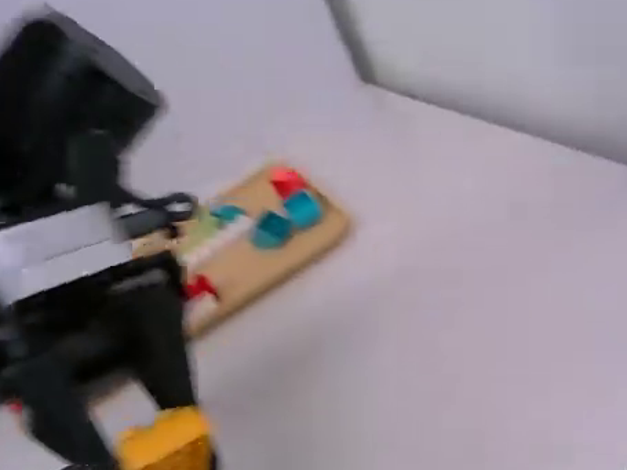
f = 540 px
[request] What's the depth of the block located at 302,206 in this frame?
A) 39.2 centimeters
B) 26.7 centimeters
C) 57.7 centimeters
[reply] C
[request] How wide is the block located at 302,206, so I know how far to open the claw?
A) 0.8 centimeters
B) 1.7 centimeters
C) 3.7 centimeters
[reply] C
